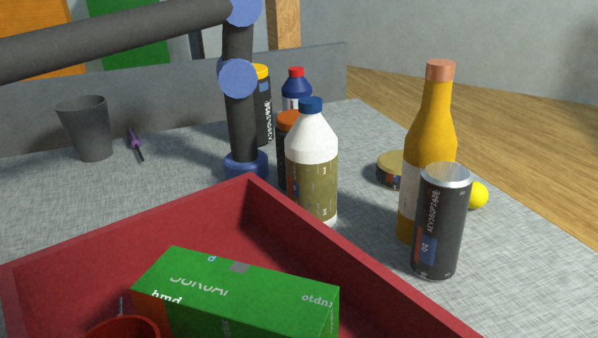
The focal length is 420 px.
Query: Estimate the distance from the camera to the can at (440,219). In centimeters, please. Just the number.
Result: 44.0
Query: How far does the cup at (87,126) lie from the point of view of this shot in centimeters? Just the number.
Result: 73.7
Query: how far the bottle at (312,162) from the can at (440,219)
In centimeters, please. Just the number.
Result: 16.6
